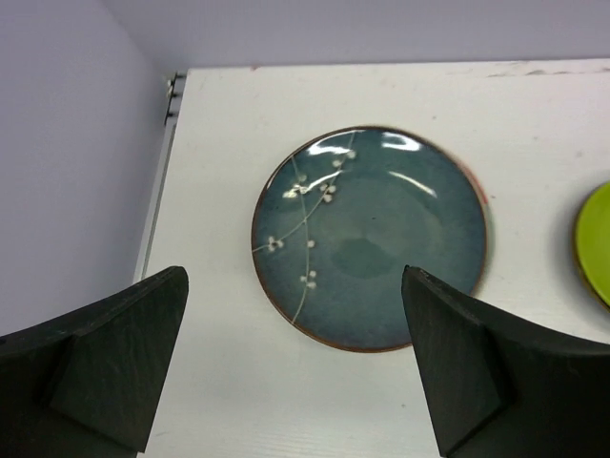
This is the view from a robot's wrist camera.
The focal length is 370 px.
[request] Give the straight-line distance between the lime green plate at (592,236) and the tool tip. Measure in m. Return JSON.
[reply] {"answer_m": 0.319}
